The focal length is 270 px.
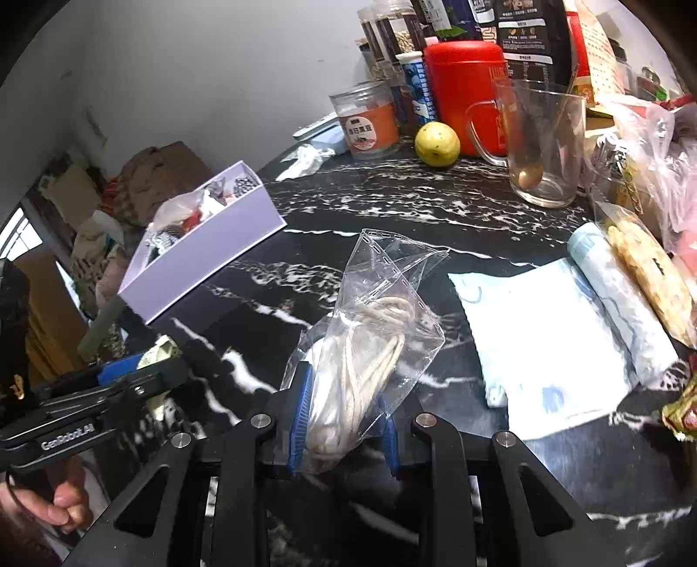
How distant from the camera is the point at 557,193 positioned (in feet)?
0.561

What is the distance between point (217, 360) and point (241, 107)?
77.7cm

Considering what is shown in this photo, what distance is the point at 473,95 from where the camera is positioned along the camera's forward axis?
8.23 inches

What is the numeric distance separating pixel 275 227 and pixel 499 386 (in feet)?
0.885

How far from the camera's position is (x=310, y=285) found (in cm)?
21.5

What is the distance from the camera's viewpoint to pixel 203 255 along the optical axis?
0.884ft

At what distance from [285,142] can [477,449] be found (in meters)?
0.811

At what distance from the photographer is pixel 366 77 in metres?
0.428

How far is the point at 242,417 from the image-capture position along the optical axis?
0.154 meters

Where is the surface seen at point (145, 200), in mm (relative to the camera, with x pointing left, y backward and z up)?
(657, -663, 321)

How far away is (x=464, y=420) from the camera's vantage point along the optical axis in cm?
11.3

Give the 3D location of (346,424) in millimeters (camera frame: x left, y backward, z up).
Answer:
(-1, -97, -50)

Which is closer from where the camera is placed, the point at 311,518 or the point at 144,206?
the point at 311,518

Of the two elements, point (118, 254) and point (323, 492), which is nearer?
point (323, 492)

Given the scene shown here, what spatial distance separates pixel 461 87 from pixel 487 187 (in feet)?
0.408

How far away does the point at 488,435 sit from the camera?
0.103 m

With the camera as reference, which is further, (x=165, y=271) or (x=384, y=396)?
(x=165, y=271)

